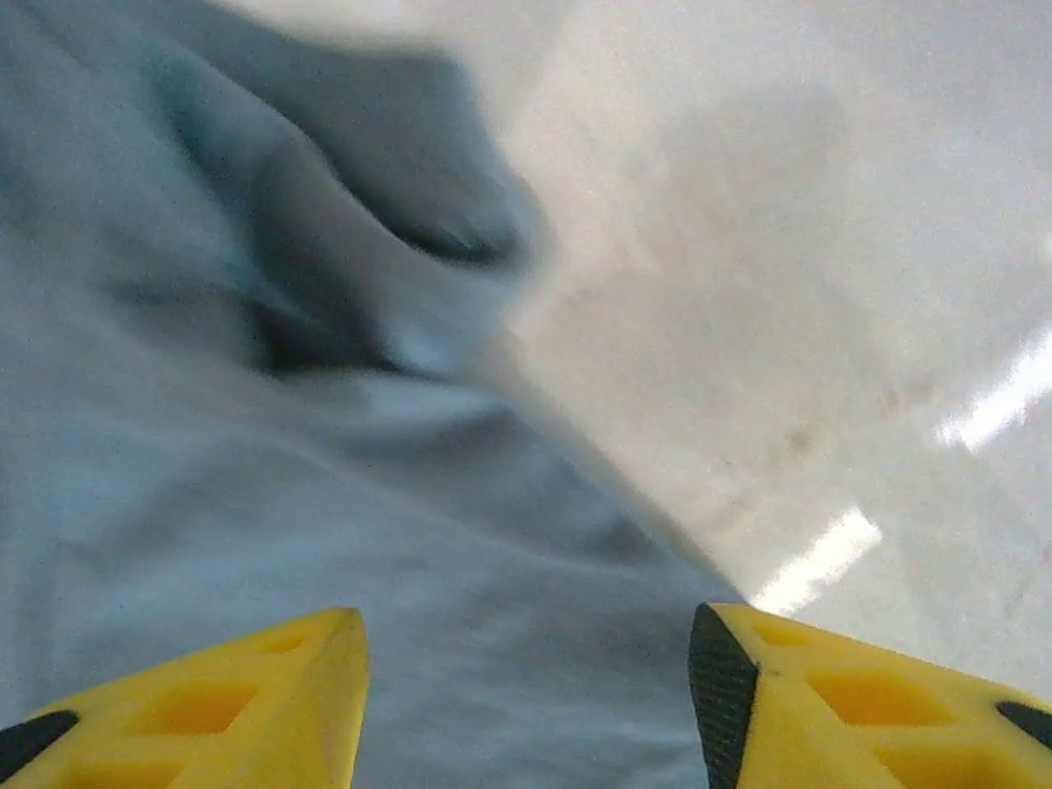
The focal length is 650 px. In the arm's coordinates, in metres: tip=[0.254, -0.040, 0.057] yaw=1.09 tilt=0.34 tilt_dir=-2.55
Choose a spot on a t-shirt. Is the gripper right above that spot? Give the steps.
T-shirt: pixel (247, 493)
Spot straight below the gripper: (595, 496)
Error right in the picture ≈ -0.084 m
Error up in the picture ≈ -0.006 m
Picture right, in the arm's axes = (cos(yaw), sin(yaw)) = (cos(1.09), sin(1.09)) = (0.462, 0.887)
Picture up, in the arm's axes = (-sin(yaw), cos(yaw)) = (-0.887, 0.462)
Move = error right · picture right + error up · picture up = -0.084 · (0.462, 0.887) + (-0.006) · (-0.887, 0.462) = (-0.033, -0.077) m
New position = tip + move = (0.254, -0.040) + (-0.033, -0.077) = (0.221, -0.117) m
Distance to move = √((-0.033)² + (-0.077)²) = 0.084 m
Lined up (within 0.02 m)? 0.084 ≥ 0.02, so no
